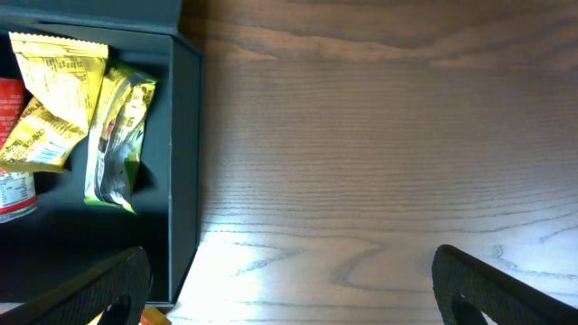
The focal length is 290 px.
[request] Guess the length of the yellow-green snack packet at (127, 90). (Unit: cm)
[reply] The longest visible dimension of the yellow-green snack packet at (127, 90) is 11.0 cm.
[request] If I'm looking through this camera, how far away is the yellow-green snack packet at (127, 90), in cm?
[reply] Along the camera's viewing axis, the yellow-green snack packet at (127, 90) is 21.6 cm out.
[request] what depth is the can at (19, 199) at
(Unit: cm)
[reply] From where the picture was taken, the can at (19, 199) is about 21.4 cm away.
